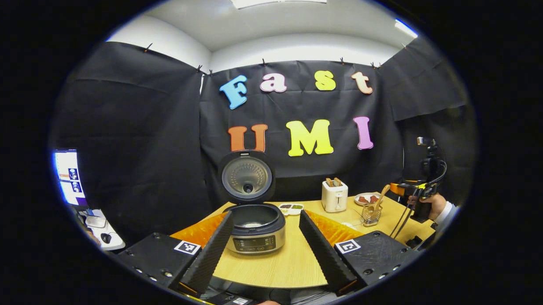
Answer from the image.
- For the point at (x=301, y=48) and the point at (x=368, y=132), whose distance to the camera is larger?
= point at (x=301, y=48)
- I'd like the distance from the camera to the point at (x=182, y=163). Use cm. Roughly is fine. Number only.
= 90
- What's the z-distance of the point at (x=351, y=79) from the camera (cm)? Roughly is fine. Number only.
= 93
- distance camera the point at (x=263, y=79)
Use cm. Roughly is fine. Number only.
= 110
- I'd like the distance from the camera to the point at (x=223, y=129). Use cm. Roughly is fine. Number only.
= 112
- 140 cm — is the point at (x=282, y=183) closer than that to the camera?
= Yes
